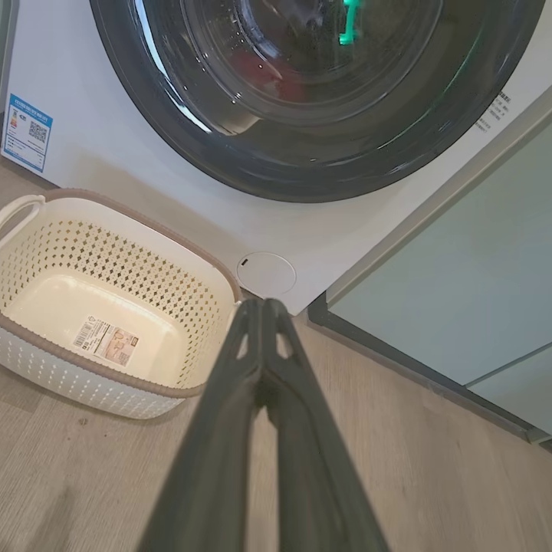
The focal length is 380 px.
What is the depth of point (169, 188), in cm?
61.0
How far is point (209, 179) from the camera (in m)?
0.586
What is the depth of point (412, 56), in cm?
43.3
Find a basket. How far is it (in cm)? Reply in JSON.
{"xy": [106, 253], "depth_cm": 56.5}
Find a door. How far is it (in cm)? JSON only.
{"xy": [321, 169], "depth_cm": 50.6}
